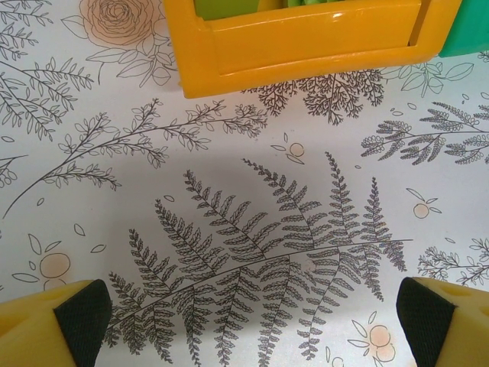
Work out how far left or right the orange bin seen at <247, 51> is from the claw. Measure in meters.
left by 0.002 m
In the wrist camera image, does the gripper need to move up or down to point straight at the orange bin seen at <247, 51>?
up
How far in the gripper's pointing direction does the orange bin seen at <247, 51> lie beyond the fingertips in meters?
~0.060 m
